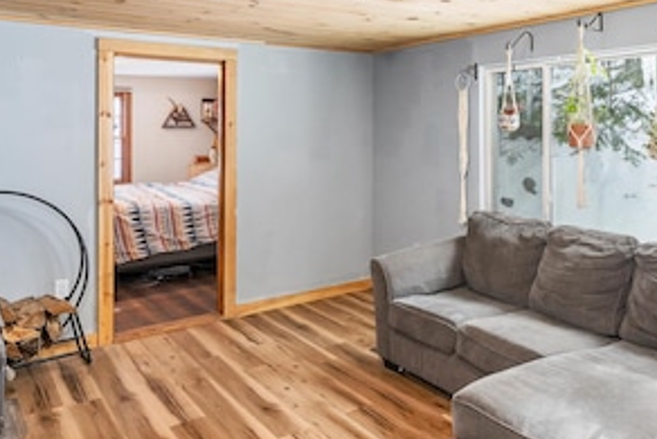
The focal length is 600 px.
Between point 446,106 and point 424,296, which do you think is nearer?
point 424,296

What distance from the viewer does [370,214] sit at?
5.63 m

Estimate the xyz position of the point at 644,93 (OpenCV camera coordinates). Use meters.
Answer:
(1.84, -0.73, 3.19)

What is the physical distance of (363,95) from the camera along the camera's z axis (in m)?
5.42

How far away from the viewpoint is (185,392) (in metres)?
3.76

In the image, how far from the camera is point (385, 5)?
10.8ft

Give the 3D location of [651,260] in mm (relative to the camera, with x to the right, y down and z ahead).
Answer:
(1581, 201, 2787)

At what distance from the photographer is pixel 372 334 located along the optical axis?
176 inches

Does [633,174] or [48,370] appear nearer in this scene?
[633,174]

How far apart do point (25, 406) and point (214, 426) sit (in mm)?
1089

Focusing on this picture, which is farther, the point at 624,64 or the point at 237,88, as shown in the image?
the point at 237,88

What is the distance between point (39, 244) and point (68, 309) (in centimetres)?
49

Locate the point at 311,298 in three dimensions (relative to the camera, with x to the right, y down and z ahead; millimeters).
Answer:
(-90, 620, 5375)

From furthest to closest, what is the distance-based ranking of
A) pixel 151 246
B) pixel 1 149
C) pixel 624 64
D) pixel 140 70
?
1. pixel 140 70
2. pixel 151 246
3. pixel 1 149
4. pixel 624 64

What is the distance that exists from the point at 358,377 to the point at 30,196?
237 centimetres

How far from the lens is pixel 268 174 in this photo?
5.08m

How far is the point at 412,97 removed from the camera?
499 cm

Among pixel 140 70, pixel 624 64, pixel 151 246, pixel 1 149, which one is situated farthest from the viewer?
pixel 140 70

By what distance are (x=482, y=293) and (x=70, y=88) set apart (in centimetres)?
300

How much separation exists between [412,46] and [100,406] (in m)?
3.28

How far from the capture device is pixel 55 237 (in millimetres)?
4397

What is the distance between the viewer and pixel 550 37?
12.1 feet

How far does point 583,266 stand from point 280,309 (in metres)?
2.76
